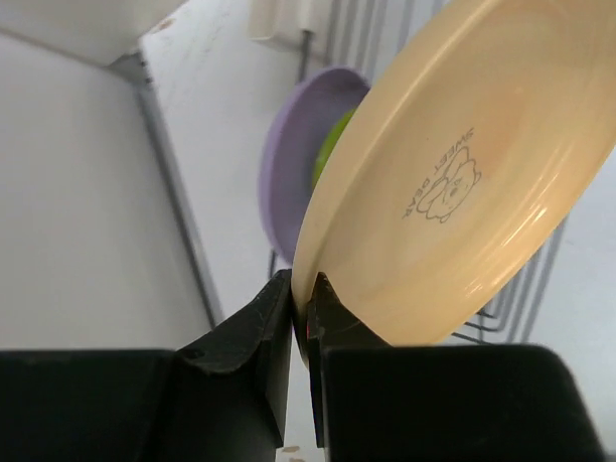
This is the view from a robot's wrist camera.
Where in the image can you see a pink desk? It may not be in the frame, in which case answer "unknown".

unknown

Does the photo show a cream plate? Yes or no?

yes

